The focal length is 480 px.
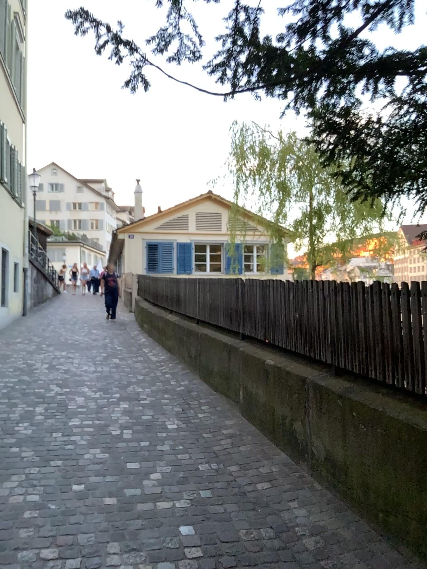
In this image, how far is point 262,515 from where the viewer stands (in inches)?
110

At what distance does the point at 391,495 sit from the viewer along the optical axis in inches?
97.1

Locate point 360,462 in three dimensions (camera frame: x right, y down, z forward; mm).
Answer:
(855, 1065, 2752)

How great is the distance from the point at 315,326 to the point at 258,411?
1196 millimetres

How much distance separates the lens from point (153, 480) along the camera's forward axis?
10.5ft

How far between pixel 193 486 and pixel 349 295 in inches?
63.6

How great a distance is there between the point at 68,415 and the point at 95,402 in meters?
0.46

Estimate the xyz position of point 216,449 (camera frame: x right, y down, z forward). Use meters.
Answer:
(0.02, 1.35, 3.77)

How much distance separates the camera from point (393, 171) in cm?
236

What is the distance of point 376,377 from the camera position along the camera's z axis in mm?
2809

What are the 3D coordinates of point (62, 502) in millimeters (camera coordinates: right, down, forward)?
(-899, 1341, 2846)

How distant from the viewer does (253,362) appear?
177 inches

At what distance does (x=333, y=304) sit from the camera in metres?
3.27

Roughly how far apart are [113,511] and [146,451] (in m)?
0.90

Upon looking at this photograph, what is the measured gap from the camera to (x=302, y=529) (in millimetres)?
2666

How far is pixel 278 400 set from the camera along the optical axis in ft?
12.7

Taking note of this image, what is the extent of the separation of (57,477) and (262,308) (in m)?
2.25

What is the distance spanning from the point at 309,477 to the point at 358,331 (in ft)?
3.60
